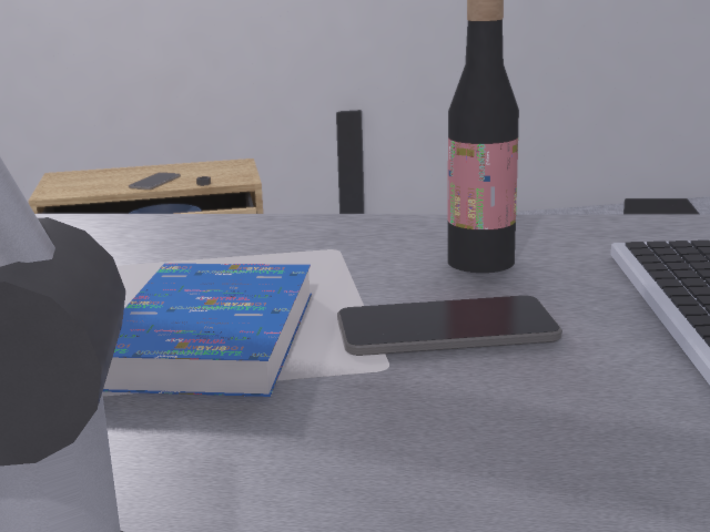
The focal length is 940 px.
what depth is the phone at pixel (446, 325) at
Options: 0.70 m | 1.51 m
0.70 m
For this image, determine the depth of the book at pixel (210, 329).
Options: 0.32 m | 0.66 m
0.66 m
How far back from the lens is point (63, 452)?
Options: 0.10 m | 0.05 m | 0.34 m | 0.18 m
0.34 m
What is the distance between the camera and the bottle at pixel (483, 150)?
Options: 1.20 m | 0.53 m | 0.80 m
0.80 m
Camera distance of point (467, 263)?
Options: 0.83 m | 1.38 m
0.83 m
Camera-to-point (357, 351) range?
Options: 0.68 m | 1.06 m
0.68 m
